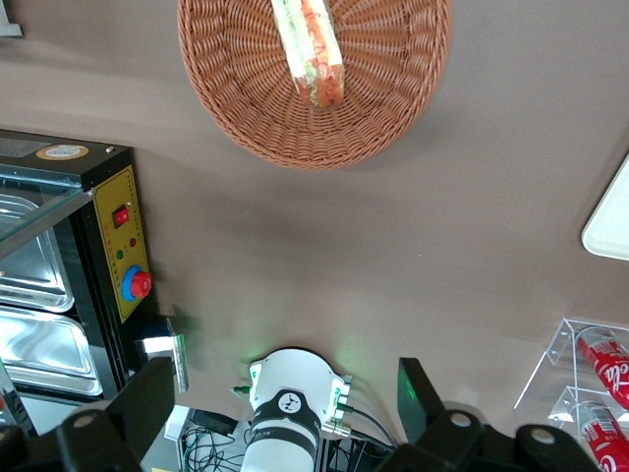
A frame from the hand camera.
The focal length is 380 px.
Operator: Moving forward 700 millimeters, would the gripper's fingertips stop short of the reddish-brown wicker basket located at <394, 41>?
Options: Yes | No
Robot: No
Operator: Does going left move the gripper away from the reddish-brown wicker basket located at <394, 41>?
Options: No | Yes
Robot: Yes
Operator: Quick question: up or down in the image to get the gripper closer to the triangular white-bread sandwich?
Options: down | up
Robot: up
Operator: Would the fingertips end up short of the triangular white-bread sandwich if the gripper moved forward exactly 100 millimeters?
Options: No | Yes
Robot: Yes
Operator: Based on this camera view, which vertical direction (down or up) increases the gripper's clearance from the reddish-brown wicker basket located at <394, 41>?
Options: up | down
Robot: down
